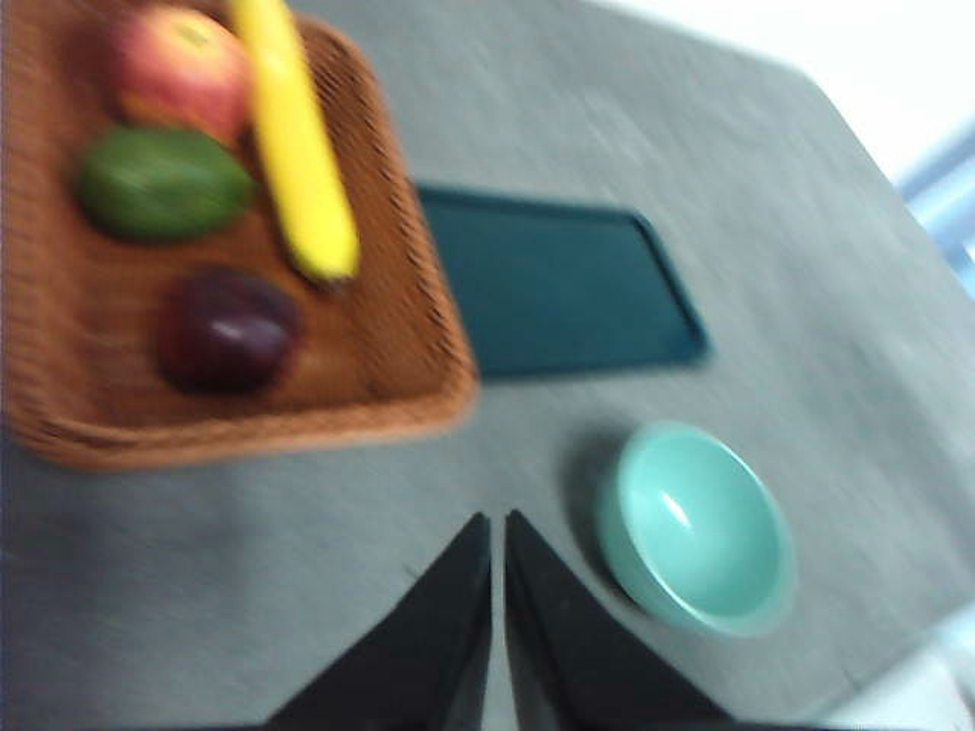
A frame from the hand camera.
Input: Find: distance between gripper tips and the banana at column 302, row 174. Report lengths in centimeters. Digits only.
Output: 31.3
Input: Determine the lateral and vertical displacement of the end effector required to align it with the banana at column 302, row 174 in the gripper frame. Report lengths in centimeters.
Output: left by 11.0 and up by 3.6
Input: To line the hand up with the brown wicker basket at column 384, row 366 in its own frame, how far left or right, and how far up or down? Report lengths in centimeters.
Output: left by 6.3 and down by 6.1
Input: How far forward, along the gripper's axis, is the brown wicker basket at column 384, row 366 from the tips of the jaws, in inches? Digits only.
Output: 9.8
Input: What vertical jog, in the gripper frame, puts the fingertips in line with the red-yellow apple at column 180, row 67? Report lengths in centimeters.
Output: up by 8.9
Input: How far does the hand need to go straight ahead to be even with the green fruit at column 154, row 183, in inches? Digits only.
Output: 9.0
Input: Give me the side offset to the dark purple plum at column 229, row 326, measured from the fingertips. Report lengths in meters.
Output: left by 0.116
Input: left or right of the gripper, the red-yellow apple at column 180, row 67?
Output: left
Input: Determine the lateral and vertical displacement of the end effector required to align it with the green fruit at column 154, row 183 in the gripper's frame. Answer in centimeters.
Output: left by 16.2 and up by 3.7
